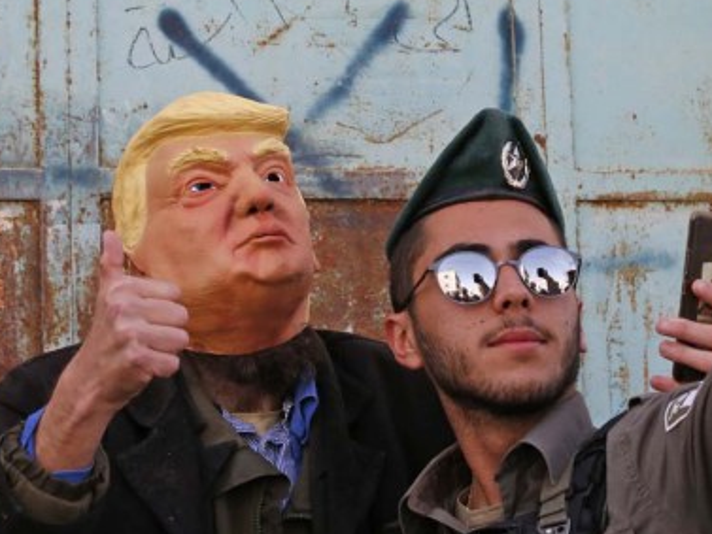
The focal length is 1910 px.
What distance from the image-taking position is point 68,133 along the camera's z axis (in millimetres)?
4620

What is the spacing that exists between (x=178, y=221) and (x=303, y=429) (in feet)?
1.52

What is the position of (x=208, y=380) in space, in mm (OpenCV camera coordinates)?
(-280, 216, 3650)

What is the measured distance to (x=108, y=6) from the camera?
4.68 metres

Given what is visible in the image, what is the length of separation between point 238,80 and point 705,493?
7.60 ft

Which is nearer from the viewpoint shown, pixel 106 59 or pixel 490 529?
pixel 490 529

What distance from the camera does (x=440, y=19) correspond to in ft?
15.9

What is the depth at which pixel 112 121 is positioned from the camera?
4.64 metres

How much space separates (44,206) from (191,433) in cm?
124

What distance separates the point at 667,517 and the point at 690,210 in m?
2.28

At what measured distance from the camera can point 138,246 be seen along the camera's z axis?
12.3 ft

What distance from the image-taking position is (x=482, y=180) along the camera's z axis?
332cm

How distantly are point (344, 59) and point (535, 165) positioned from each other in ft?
4.81

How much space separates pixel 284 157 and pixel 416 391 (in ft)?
1.78

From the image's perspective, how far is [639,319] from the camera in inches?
190

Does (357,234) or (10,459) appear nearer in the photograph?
(10,459)

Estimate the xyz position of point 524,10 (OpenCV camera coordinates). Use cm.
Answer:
(43, -66, 489)

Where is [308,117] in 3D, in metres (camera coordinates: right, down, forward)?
(-0.12, -0.37, 4.72)

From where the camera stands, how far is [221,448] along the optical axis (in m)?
3.51

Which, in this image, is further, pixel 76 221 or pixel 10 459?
pixel 76 221

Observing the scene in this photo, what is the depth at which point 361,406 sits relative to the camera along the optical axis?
148 inches
